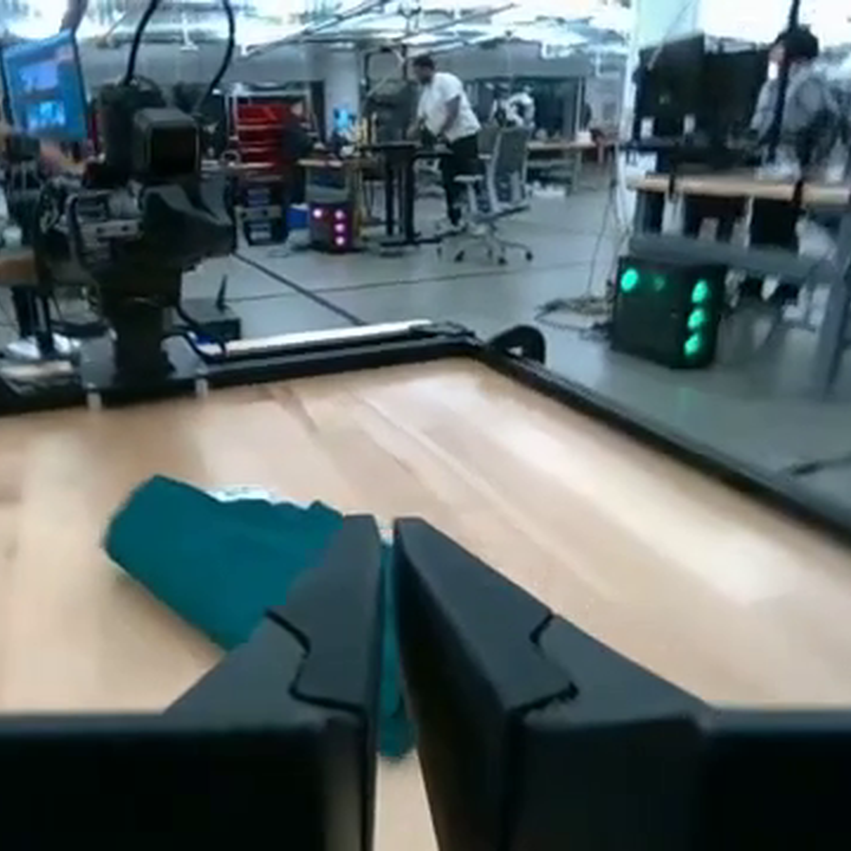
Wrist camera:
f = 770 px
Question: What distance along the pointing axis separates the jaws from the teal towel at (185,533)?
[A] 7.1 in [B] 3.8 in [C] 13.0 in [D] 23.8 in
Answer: C

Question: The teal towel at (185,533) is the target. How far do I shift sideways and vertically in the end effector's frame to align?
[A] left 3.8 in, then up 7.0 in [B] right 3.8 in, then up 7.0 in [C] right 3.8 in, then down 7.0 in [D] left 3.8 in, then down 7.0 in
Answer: D

